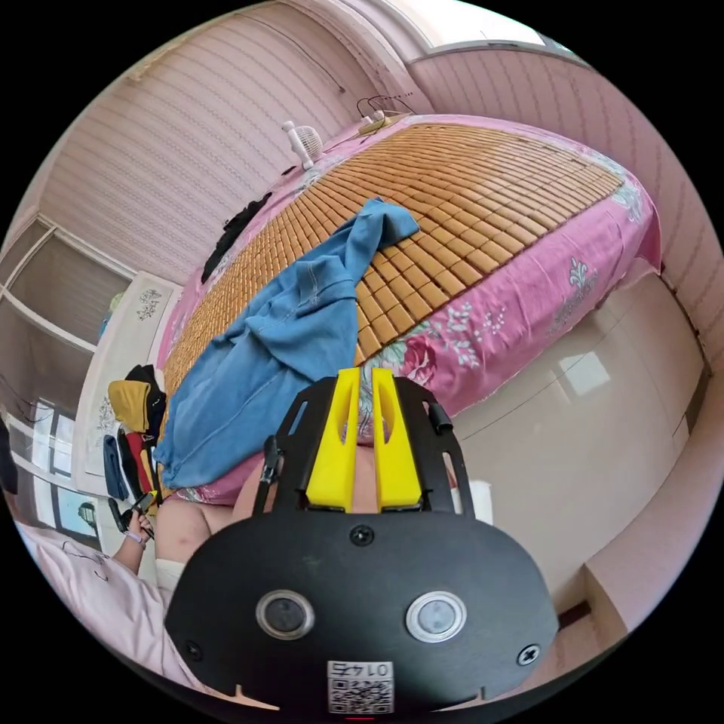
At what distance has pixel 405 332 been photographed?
268 millimetres

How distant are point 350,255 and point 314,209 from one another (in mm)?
435

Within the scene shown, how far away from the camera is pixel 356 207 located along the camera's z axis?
43.6cm

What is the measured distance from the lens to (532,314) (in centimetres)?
21.7

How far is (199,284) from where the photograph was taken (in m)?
1.205

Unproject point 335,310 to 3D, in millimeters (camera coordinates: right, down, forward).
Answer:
(-40, -89, 311)

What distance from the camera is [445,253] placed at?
0.879ft

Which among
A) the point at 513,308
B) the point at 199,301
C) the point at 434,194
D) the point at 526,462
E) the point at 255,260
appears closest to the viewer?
the point at 513,308

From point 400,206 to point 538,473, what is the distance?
858 millimetres

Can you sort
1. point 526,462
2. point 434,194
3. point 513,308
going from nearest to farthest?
point 513,308 < point 434,194 < point 526,462

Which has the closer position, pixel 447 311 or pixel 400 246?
pixel 447 311

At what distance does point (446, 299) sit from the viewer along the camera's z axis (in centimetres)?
24.8

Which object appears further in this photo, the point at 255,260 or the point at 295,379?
the point at 255,260

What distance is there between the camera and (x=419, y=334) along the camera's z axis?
0.259 metres

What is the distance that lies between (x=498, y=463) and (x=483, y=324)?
0.602m

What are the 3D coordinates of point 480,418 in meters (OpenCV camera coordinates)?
(0.415, 0.172, 0.670)

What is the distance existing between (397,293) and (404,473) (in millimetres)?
270

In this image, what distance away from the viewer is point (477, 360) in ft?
0.815

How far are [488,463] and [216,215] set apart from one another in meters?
2.710

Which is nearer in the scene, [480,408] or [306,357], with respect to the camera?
[306,357]

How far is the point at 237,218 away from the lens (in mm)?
1102

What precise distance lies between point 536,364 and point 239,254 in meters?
1.369

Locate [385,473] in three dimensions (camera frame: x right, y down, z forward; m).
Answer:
(0.007, 0.034, 0.064)
